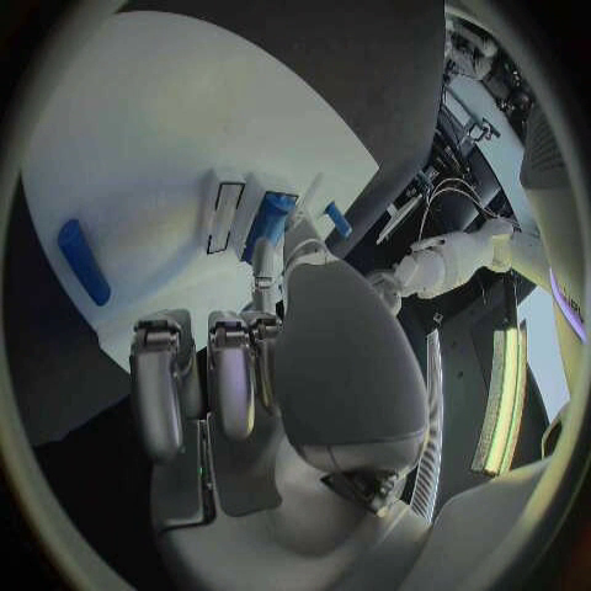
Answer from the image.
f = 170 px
Query: What is the depth value of the spot at x=288, y=123?
Result: approximately 0.099m
Query: Does the camera see the spot at x=400, y=144 at a greater distance than the spot at x=239, y=147?
Result: yes
Query: Give me the range from the camera to the spot at x=289, y=131.
Result: approximately 0.105m
